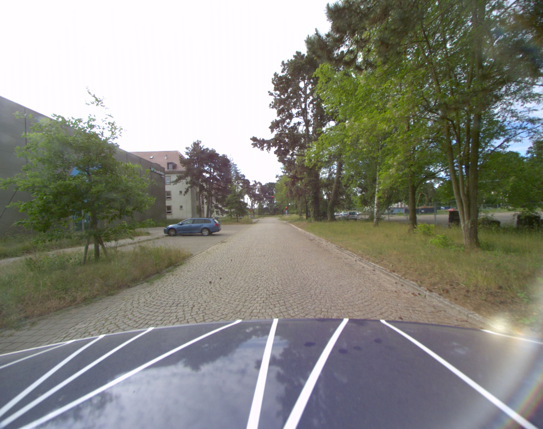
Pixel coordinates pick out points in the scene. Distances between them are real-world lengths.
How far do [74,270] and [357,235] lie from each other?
11.7m

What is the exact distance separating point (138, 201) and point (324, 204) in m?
26.9

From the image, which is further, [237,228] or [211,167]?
[211,167]

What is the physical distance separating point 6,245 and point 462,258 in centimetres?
1843

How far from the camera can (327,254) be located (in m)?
8.51

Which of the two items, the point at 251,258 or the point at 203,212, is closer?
the point at 251,258

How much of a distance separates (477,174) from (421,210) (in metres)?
51.3

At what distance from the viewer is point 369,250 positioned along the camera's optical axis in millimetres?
7499

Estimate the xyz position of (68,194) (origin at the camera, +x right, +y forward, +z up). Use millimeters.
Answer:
(-5346, 5605, 519)

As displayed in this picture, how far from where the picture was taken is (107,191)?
6.20 metres

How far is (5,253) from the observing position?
869cm

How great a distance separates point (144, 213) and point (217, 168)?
121 ft

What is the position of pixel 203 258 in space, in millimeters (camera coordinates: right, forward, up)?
(-2849, 8776, -1863)

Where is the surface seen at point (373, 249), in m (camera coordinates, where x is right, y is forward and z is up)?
(3.78, 7.58, -1.29)

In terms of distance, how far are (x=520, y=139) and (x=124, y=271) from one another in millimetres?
11486

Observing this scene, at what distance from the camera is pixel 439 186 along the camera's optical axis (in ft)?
28.9

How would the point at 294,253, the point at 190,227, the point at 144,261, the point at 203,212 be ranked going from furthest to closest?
the point at 203,212 → the point at 190,227 → the point at 294,253 → the point at 144,261

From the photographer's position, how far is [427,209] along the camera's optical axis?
48.3 m

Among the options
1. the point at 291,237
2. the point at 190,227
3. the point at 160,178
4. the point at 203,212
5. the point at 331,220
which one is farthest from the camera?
the point at 203,212

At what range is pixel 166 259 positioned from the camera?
24.1 ft

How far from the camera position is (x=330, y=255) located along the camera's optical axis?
8538mm

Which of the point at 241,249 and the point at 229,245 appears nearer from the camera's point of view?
the point at 241,249

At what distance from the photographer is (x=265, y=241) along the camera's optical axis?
41.7 ft
